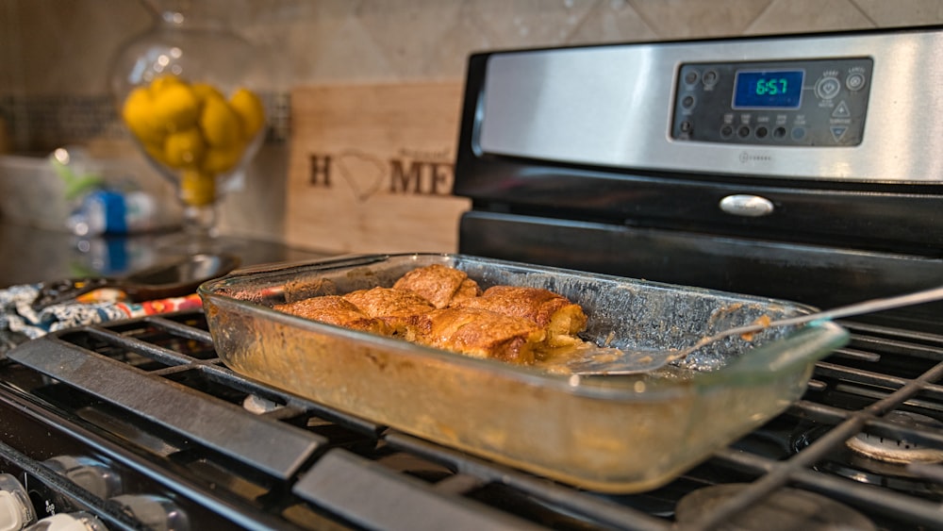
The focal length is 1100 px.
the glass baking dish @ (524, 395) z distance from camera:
57 cm
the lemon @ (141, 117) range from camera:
136 cm
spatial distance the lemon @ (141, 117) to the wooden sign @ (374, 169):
30 cm
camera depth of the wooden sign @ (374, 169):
135 cm
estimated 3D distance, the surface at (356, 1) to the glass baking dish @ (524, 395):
90 cm
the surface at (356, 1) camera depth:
136 cm
